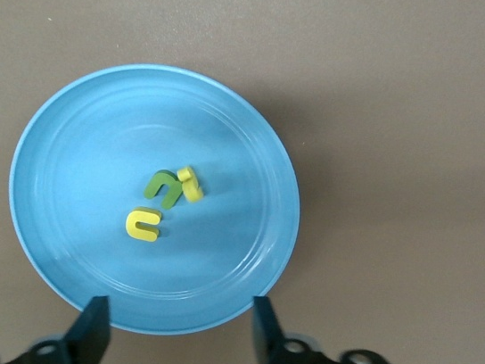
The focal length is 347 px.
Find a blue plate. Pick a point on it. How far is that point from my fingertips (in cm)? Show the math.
Where the fingertips would meet: pixel (180, 311), depth ≈ 16.4 cm
Blue plate: pixel (48, 131), depth ≈ 22.7 cm
Forward = object depth − fingertip depth = 22.7 − 16.4 = 6.3 cm
Right of the fingertips ≈ -9.1 cm
Down from the fingertips ≈ -9.5 cm
Total distance = √(forward² + right² + down²) = √(6.3² + (-9.1)² + (-9.5)²) = 14.6 cm
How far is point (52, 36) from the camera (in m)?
0.223
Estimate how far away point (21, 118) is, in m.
0.241
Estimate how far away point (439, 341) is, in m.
0.285
